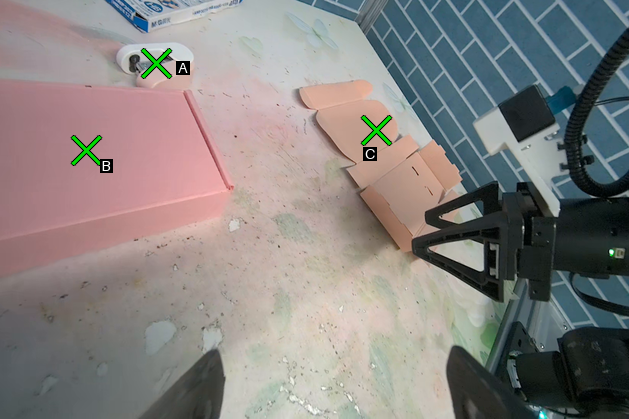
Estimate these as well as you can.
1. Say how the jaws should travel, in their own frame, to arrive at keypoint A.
175 millimetres to the left, then 95 millimetres up, then 236 millimetres forward
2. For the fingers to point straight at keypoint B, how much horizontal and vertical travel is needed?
163 millimetres to the left, then 44 millimetres up
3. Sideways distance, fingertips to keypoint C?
89 millimetres to the right
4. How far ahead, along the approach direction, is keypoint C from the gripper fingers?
440 millimetres
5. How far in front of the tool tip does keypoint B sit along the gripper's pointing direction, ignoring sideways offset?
113 millimetres
